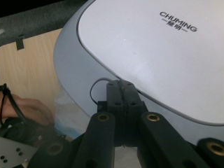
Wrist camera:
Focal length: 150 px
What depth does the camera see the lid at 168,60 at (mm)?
126mm from the camera.

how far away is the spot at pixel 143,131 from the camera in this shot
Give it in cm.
Maybe 6.8cm.

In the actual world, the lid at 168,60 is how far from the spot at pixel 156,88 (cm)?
Approximately 2.8cm.

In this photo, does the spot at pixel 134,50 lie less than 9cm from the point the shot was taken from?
Nope

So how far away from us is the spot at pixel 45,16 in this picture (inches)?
The camera is 55.6in from the spot at pixel 45,16.

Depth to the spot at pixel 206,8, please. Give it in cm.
Estimated at 15.1cm.

